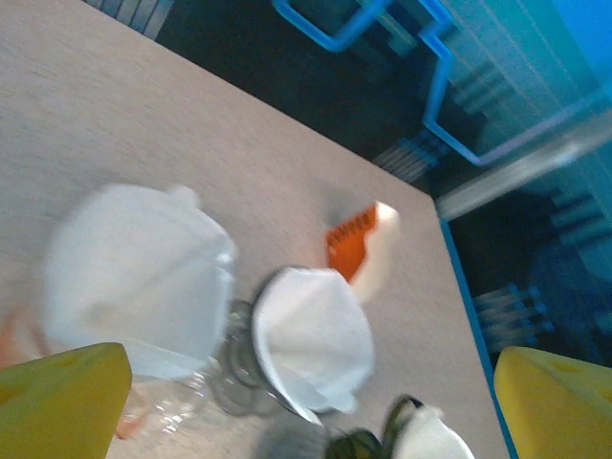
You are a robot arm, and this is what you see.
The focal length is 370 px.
**Which would the camera see as farther away: the spot at 394,338 or the spot at 332,380?**
The spot at 394,338.

**Which would the camera see as farther away: the spot at 218,271 or the spot at 256,164?**
The spot at 256,164.

**Which would the camera see as farther away: the spot at 228,90 or the spot at 21,377?**
The spot at 228,90.

**Compute the depth of the spot at 388,373 in camera coordinates.**
561 mm.

